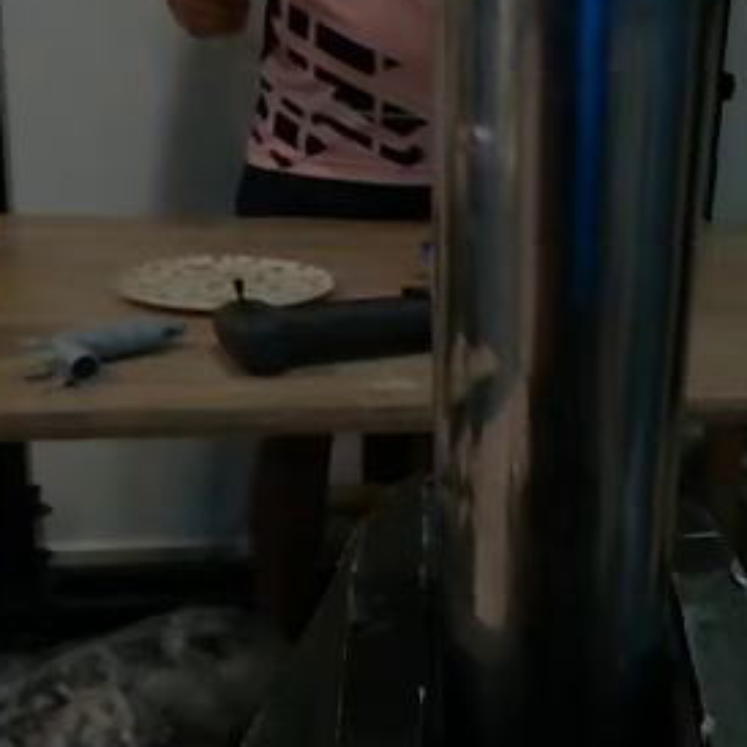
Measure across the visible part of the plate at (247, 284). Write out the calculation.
Physical size ≈ 16.3 cm
Opposite edges: (118, 284), (333, 284)
Size in the image = 333 - 118 = 215 px
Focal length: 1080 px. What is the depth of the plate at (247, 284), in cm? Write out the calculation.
Depth = focal length · physical size / size in the image = 1080 · 16.3 / 215 = 81.9 cm
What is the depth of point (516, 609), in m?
0.071
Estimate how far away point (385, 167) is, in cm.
111.1
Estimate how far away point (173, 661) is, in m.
1.203
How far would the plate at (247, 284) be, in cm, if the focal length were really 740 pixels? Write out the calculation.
Depth = focal length · physical size / size in the image = 740 · 16.3 / 215 = 56.1 cm
